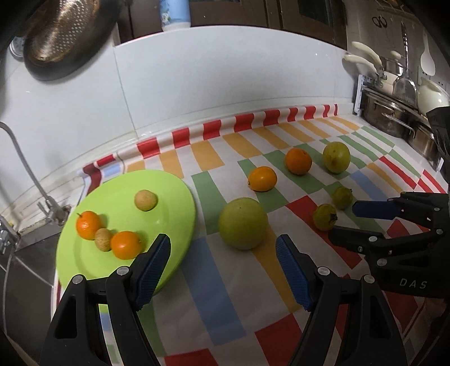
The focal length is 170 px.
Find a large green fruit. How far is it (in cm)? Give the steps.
Position in the image: (242, 220)
Edge pixels: (233, 246), (253, 199)
Size in pixels = √((253 − 233)² + (246 − 199)²) = 51 px
True size ≈ 4.8 cm
Distance = focal length × true size ÷ size in pixels = 170 × 4.8 ÷ 51 = 16.0 cm
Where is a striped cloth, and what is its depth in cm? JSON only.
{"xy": [228, 308], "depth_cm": 12.4}
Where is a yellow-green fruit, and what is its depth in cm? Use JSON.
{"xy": [324, 216], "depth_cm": 15.6}
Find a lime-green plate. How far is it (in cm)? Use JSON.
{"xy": [172, 218], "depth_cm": 19.2}
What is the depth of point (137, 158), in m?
0.33
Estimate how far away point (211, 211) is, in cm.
20.9
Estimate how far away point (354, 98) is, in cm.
45.3
